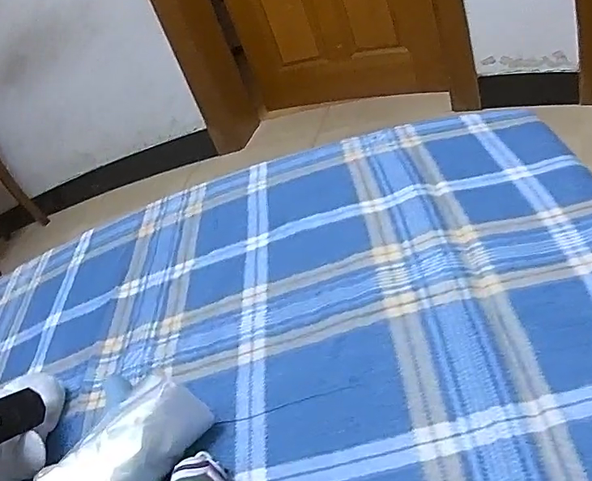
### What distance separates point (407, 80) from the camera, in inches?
72.3in

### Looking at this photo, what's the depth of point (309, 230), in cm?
27.4cm

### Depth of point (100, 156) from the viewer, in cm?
204.5cm

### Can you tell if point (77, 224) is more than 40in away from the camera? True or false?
true

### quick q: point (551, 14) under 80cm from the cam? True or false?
false

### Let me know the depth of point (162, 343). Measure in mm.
242mm

